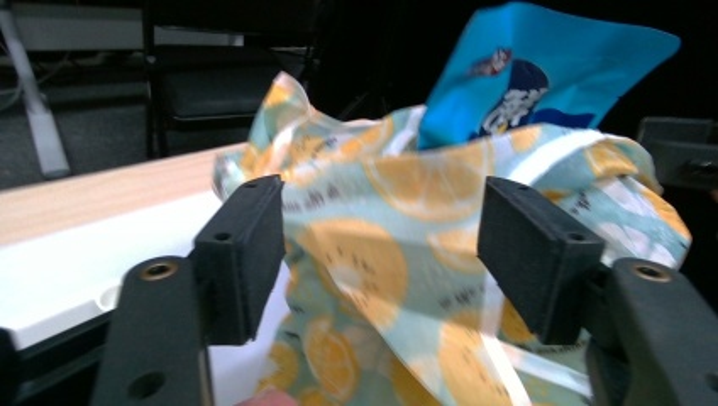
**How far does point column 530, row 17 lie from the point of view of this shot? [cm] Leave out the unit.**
17.9

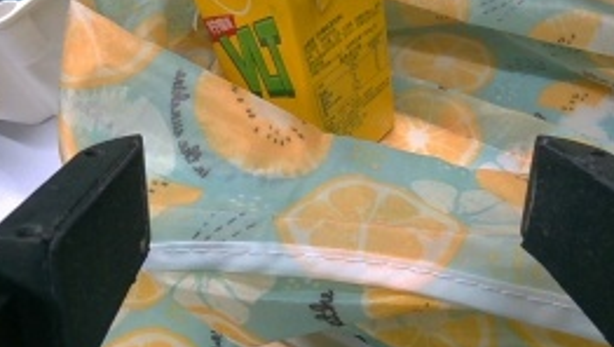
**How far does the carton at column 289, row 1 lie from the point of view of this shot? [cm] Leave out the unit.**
14.8

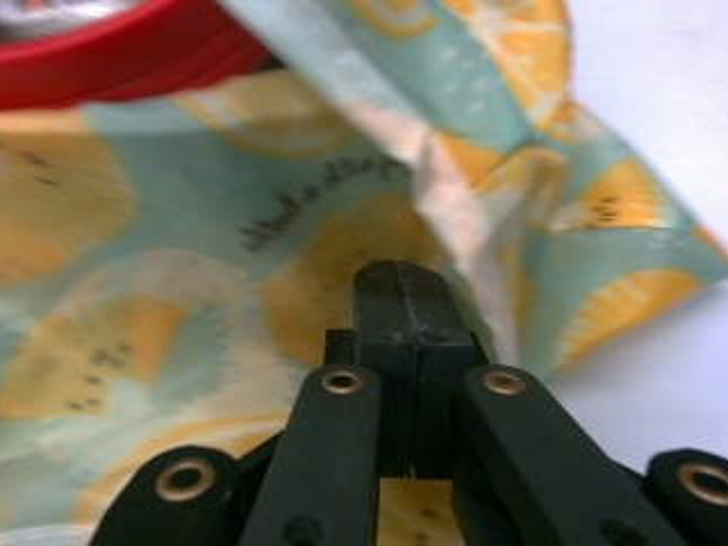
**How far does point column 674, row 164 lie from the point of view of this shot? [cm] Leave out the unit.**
14.6

